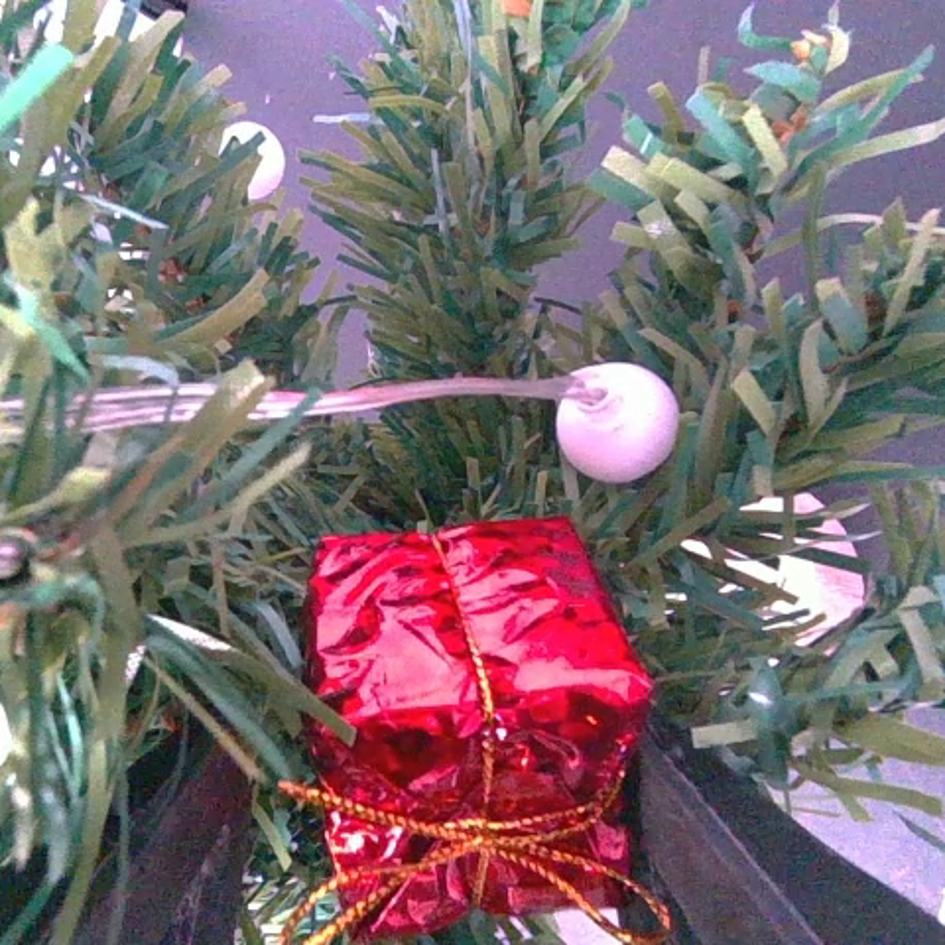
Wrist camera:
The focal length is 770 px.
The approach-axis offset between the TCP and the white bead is 1.6 centimeters.
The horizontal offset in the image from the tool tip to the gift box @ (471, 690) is 0.4 centimeters right.
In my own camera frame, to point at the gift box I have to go up.
